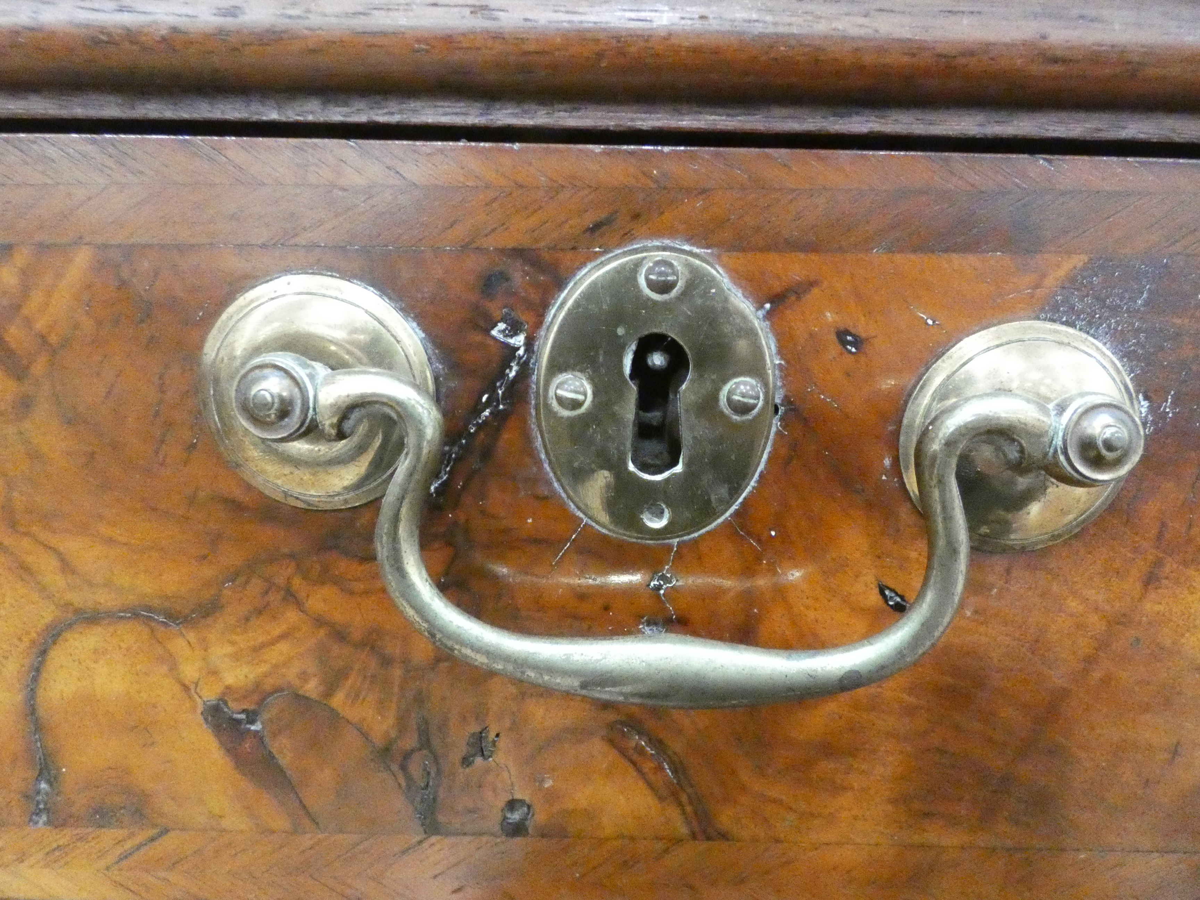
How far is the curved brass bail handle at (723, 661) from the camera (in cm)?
10.2
